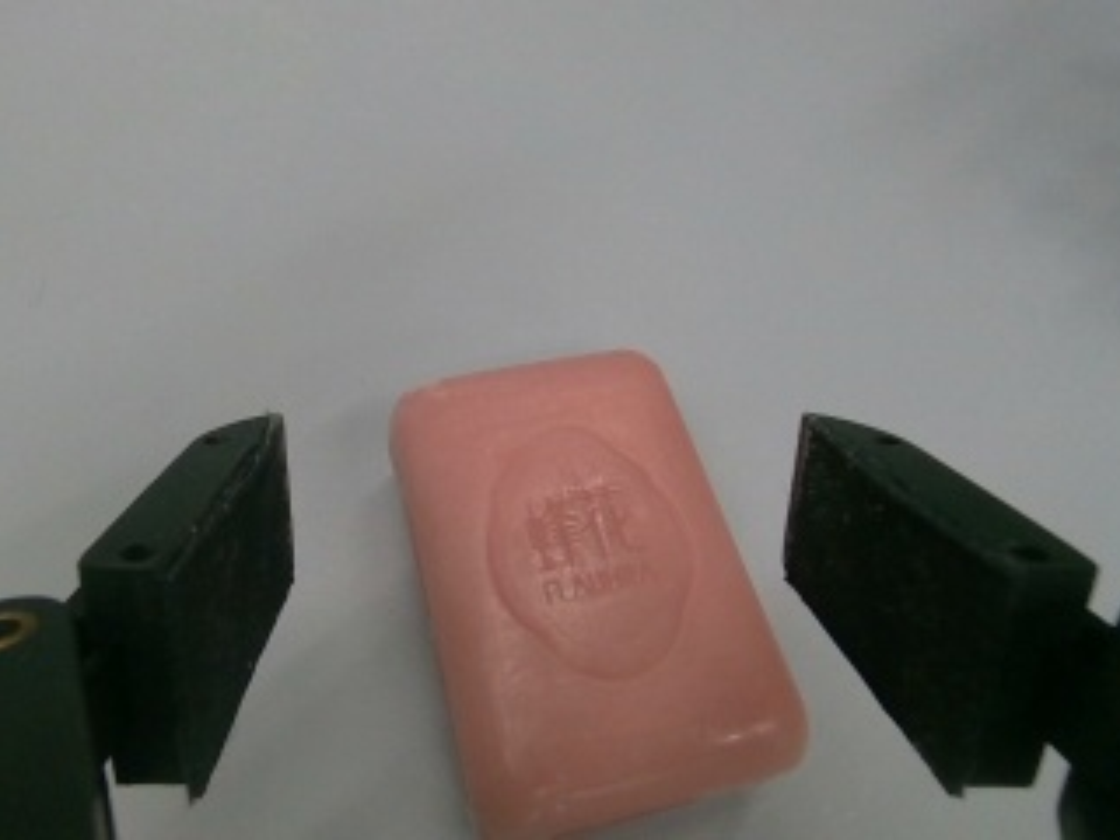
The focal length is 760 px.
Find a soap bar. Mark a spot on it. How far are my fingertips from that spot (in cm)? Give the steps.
Where the fingertips would meet: at (523, 470), depth ~ 11.4 cm
Soap bar: at (624, 708), depth ~ 11.0 cm
Ahead = object depth - fingertip depth = 11.0 - 11.4 = -0.4 cm
Right of the fingertips ~ 1.5 cm
Down from the fingertips ~ 3.5 cm
Straight-line distance = sqrt(ahead**2 + right**2 + down**2) = sqrt((-0.4)**2 + 1.5**2 + 3.5**2) = 3.8 cm
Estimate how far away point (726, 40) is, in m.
0.237
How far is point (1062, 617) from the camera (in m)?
0.065
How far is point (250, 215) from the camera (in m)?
0.193
